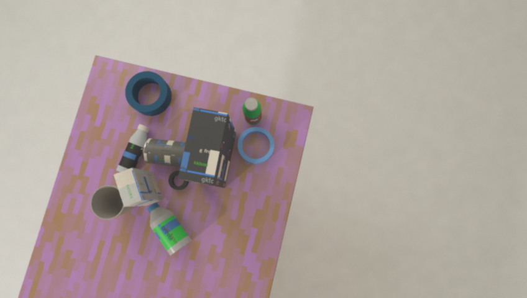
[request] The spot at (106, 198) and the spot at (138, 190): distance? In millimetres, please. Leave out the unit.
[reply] 154
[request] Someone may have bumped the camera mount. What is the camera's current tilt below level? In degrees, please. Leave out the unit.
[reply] 82
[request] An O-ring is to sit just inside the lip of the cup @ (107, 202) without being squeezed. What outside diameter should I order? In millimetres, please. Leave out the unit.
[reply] 76
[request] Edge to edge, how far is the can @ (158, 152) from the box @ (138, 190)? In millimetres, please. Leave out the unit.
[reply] 22
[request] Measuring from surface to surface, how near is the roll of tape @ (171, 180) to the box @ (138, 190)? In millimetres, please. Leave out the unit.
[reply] 33
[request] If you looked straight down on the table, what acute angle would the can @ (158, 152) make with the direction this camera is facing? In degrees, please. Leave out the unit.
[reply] 81
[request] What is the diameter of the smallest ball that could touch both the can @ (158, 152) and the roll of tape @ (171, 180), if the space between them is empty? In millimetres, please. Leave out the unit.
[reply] 12
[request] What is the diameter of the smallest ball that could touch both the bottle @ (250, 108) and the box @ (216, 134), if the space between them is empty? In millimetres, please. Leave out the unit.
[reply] 40
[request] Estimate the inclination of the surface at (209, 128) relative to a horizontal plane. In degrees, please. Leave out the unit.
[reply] 0
